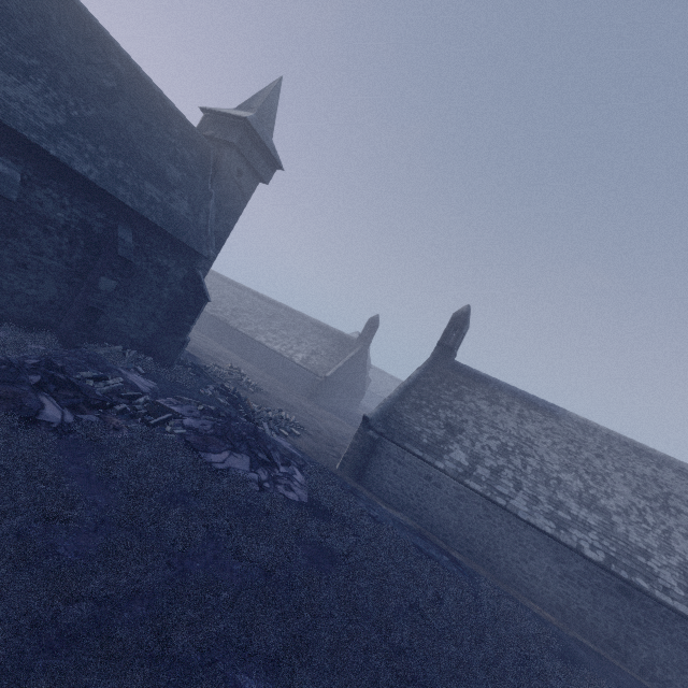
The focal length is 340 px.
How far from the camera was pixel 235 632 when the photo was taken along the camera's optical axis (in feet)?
19.5

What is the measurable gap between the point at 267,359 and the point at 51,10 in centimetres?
3230

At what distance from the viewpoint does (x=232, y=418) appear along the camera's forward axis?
15.6 m

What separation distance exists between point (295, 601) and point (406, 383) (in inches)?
612

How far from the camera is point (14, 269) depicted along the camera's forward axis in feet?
43.5

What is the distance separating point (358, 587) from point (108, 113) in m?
20.6

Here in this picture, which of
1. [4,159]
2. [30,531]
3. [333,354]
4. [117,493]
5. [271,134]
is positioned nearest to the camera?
[30,531]

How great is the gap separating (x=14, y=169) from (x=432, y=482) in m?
21.2

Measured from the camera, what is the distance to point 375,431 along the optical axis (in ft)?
61.1

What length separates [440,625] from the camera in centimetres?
952

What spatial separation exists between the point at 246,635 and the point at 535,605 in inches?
562

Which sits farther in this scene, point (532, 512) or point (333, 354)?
point (333, 354)

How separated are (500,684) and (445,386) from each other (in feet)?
50.5

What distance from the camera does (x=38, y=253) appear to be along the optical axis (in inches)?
538

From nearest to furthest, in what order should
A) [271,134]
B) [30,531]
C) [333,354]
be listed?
[30,531] → [271,134] → [333,354]

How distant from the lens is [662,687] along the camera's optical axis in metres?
12.6

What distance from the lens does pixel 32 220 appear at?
13141mm

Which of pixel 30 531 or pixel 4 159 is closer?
pixel 30 531

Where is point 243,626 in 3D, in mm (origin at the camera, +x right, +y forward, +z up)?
(-1730, 5922, -4858)

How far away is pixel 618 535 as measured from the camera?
14977mm

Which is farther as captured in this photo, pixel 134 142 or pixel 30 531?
pixel 134 142

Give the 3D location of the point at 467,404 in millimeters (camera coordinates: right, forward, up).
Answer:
(7458, 20844, -3680)

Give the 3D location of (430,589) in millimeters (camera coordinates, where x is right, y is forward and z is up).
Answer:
(2651, 10539, -7526)
